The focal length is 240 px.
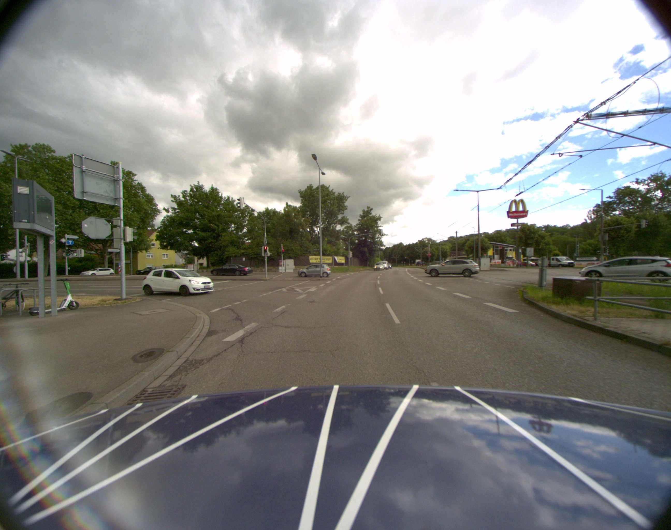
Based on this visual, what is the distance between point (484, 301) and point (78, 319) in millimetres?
14554

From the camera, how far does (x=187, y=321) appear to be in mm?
7312

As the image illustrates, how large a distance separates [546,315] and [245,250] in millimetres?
35058

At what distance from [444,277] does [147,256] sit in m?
66.7

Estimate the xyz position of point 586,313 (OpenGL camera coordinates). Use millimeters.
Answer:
(6810, -1238, -6430)

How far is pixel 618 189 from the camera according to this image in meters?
44.1

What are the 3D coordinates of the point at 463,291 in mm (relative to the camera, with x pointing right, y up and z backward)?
(6928, -1281, -12865)

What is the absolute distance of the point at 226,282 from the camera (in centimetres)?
2114

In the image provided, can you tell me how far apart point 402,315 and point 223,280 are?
19795 mm

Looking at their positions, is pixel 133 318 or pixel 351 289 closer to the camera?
pixel 133 318

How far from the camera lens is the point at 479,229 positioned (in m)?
32.6

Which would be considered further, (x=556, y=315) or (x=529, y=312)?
(x=529, y=312)

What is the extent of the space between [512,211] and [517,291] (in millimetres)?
51547

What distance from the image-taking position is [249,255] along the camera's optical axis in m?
34.7

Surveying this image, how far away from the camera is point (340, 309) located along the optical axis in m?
8.99

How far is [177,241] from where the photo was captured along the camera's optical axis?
3721 cm

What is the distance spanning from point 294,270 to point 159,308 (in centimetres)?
2498

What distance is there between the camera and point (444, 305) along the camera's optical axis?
9067 mm

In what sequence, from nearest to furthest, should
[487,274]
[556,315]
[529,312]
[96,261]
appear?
[556,315] → [529,312] → [487,274] → [96,261]

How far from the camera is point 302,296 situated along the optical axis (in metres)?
12.4

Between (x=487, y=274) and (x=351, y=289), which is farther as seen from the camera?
(x=487, y=274)

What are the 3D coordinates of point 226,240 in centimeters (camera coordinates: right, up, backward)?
(-1645, 410, -3531)

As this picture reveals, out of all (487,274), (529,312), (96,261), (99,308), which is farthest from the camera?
(96,261)
